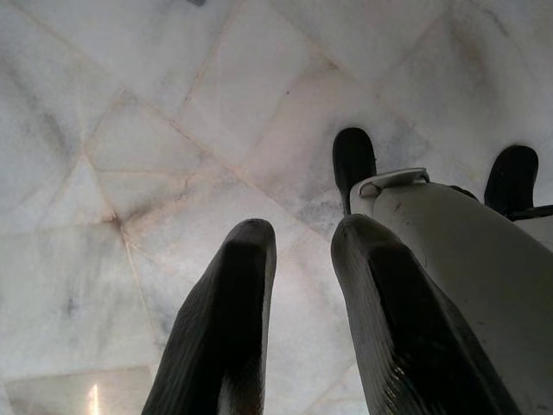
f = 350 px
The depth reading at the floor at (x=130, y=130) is 65 cm.
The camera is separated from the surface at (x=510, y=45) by 58 cm.
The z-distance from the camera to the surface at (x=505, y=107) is 60 cm.
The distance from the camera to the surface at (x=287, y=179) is 65 cm.
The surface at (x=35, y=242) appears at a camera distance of 71 cm.
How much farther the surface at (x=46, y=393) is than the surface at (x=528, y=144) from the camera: 18 cm.
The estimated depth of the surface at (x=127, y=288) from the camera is 72 cm.
